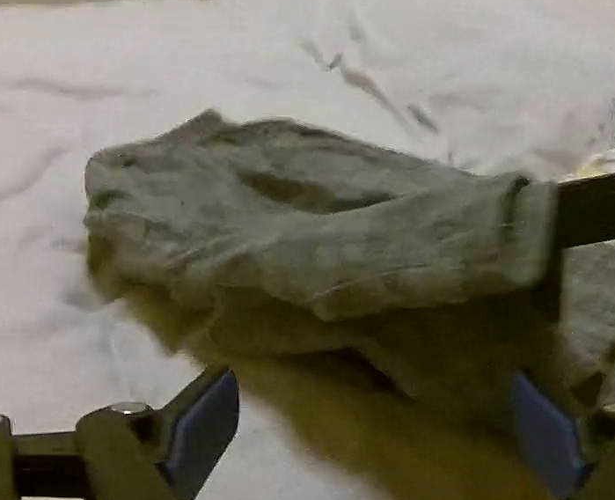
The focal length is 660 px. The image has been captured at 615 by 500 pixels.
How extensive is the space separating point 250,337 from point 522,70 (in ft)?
1.638

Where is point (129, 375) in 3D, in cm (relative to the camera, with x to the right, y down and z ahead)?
(-6.8, 4.8, 23.9)

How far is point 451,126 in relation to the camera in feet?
1.827

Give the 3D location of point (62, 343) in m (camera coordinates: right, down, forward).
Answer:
(-0.101, 0.039, 0.252)

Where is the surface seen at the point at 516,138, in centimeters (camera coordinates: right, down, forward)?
(17.7, -9.5, 52.8)

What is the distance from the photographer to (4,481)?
0.077 m

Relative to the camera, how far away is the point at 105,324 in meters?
0.268

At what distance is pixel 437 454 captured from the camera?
0.202m

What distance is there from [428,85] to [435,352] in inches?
19.10

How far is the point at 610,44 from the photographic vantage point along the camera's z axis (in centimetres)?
66.6

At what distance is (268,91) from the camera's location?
0.618m

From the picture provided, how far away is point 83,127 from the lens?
19.98 inches

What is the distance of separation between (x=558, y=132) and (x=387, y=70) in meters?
0.213

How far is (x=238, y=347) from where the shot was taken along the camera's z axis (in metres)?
0.232

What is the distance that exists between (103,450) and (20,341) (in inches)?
7.18

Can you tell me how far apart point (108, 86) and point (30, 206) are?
273mm

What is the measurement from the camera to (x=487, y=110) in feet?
1.864
